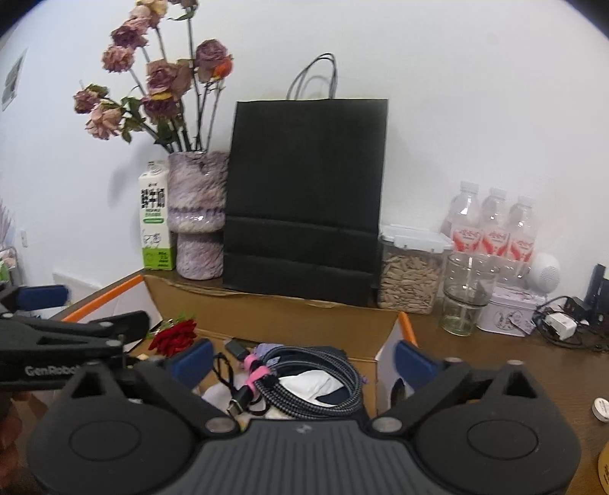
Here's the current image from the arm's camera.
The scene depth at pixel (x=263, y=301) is 12.4 inches.
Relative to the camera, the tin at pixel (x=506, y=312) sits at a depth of 14.6 inches.
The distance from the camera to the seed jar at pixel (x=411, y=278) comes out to 16.6 inches.
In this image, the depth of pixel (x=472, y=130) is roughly 16.1 inches.
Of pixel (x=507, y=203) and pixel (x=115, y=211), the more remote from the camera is pixel (x=115, y=211).
